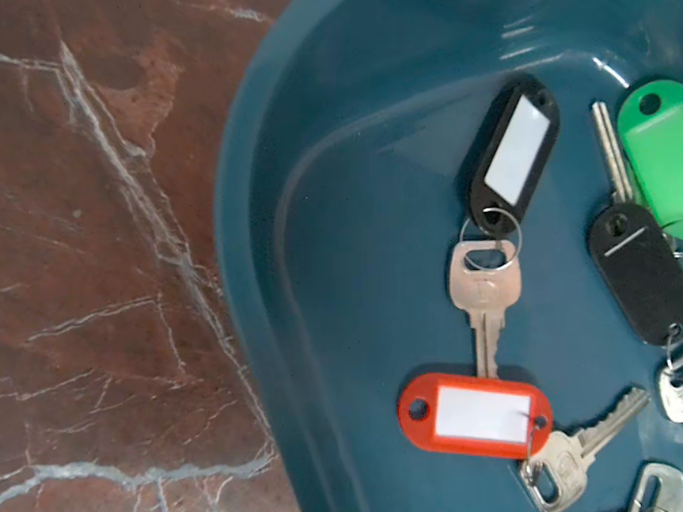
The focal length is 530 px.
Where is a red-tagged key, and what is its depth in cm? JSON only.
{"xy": [460, 416], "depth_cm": 16.1}
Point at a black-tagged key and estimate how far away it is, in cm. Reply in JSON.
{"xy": [517, 135], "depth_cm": 16.5}
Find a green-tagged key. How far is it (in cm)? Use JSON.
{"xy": [681, 172], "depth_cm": 16.8}
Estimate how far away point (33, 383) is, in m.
0.14
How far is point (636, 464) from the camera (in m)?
0.18
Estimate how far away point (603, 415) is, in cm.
17.9
